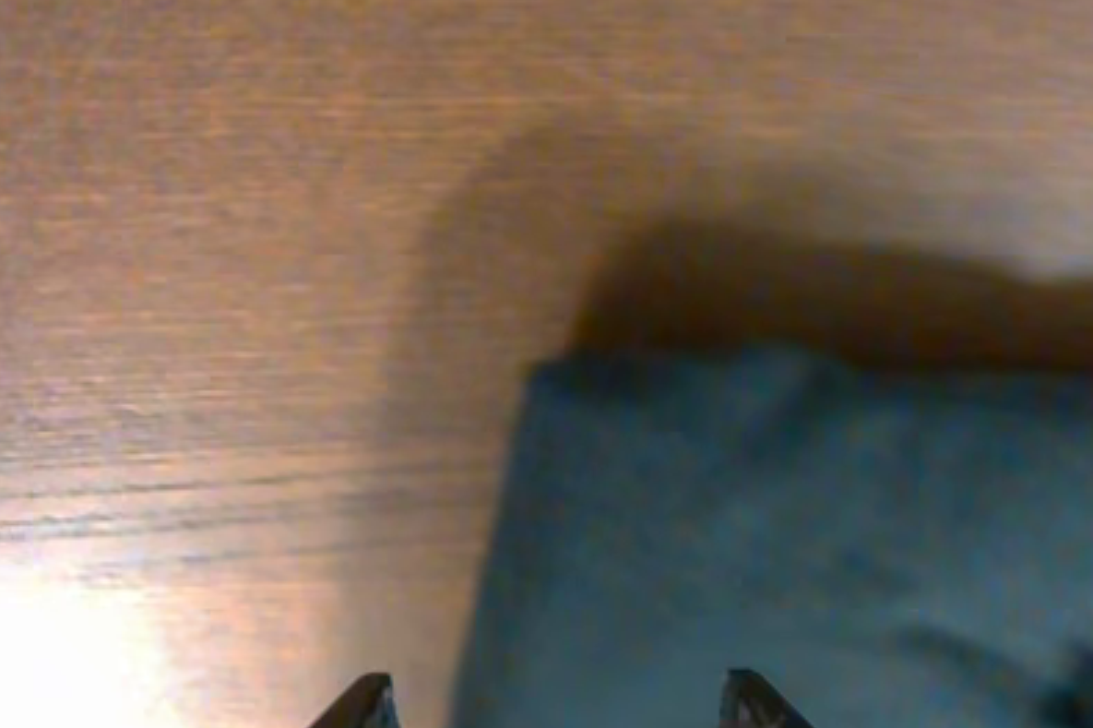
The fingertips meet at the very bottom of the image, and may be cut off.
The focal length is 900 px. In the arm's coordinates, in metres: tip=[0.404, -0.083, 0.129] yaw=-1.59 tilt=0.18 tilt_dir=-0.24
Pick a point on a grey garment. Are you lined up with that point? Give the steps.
Grey garment: at (1077, 588)
Going straight down, the gripper lands at: (545, 425)
Gap right in the image: about 0.116 m
Gap up in the image: about -0.033 m
Image right, in the arm's axes = (cos(yaw), sin(yaw)) = (cos(-1.59), sin(-1.59)) = (-0.019, -1.000)
Image up, in the arm's axes = (-sin(yaw), cos(yaw)) = (1.000, -0.019)
Move = gap right * image right + gap up * image up = 0.116 * (-0.019, -1.000) + (-0.033) * (1.000, -0.019) = (-0.035, -0.115) m
Goal = tip + move = (0.404, -0.083) + (-0.035, -0.115) = (0.369, -0.198) m
Length of the move = sqrt((-0.035)^2 + (-0.115)^2) = 0.120 m
Lined up (within 0.02 m)? 0.120 >= 0.02, so no
